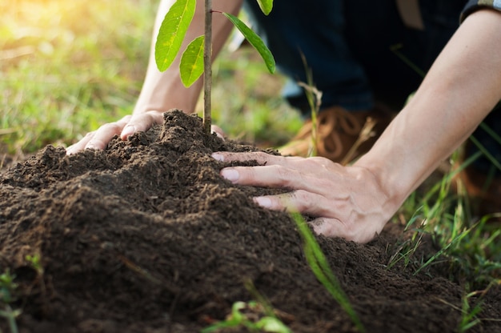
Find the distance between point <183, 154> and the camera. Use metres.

0.577m.

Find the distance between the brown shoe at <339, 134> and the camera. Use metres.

0.938m.

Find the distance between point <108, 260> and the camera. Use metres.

0.495m.

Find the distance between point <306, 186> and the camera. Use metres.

0.598m.

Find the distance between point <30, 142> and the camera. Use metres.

0.794m.

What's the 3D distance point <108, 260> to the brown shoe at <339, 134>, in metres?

0.488m.

